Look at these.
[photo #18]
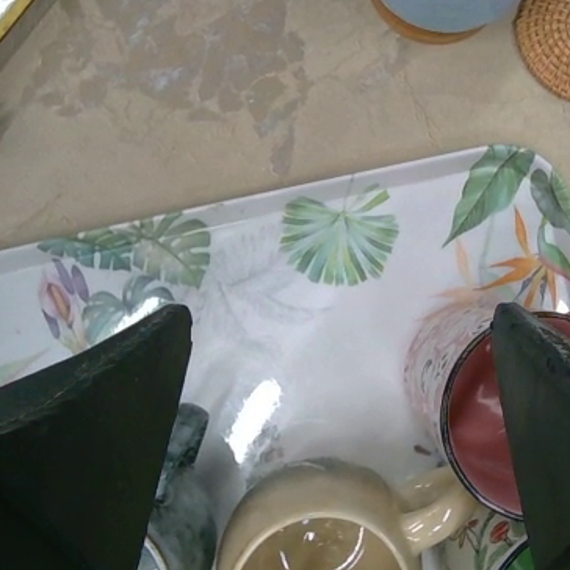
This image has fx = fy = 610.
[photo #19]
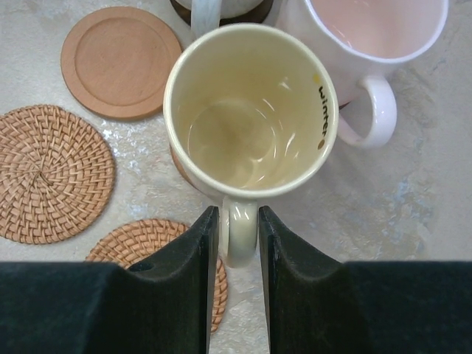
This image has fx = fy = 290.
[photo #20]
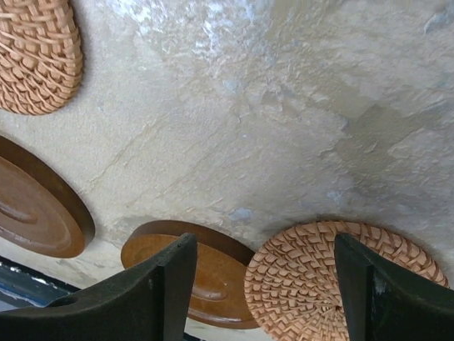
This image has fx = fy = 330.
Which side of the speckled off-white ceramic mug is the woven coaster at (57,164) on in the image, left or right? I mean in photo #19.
left
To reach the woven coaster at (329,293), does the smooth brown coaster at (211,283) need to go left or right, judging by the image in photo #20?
right
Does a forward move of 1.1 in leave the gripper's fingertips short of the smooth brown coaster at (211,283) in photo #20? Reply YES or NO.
NO
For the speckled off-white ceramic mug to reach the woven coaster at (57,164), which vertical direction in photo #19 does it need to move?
down
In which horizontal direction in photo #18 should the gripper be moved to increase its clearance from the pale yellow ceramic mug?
right
